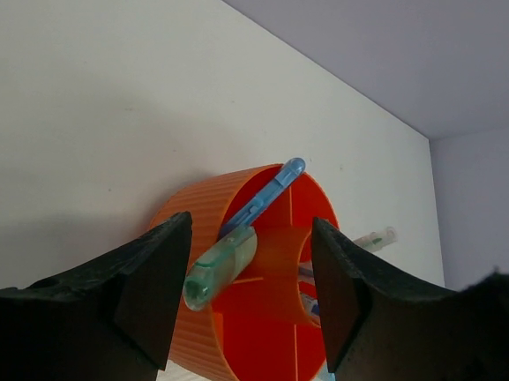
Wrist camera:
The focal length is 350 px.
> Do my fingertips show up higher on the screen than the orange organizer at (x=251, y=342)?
Yes.
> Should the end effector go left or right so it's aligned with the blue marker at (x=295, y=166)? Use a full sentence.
In this image, the blue marker at (x=295, y=166) sits on the gripper's right.
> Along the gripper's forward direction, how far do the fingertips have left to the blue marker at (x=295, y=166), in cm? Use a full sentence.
Moving straight along its axis, the tool tip reaches the level of the blue marker at (x=295, y=166) after 7.1 cm.
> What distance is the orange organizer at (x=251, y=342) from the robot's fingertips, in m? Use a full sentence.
The orange organizer at (x=251, y=342) is located 0.138 m from the end effector's fingertips.
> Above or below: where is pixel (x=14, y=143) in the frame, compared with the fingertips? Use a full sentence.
In the frame, pixel (x=14, y=143) is above the fingertips.
